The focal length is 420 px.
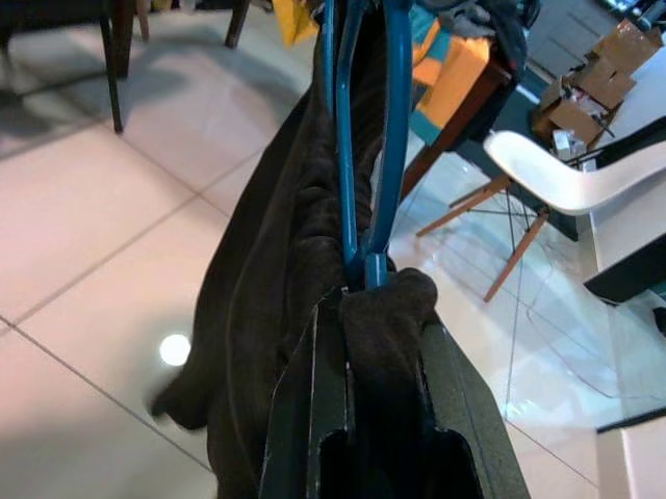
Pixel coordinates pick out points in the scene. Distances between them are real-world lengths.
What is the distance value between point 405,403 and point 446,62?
37.37 inches

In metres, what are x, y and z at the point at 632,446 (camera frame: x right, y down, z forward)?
(0.797, 0.540, 1.134)

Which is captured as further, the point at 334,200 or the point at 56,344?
the point at 56,344

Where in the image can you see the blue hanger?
[391,156]

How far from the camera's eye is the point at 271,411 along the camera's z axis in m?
0.069

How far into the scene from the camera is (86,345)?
0.833 m

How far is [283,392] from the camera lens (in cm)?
7.0

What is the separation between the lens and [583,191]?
123.5 centimetres

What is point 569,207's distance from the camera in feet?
3.824

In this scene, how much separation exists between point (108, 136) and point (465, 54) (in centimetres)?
95.3

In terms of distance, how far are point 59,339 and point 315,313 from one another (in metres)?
0.926

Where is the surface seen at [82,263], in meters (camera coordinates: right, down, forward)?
(-0.546, 0.042, 0.921)

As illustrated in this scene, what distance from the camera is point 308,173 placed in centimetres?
13.9

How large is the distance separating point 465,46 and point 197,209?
762mm

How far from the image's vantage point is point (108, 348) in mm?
845

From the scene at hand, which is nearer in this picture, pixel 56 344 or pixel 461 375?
pixel 461 375

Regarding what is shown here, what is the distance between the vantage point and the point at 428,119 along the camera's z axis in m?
0.937

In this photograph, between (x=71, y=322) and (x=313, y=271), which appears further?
(x=71, y=322)
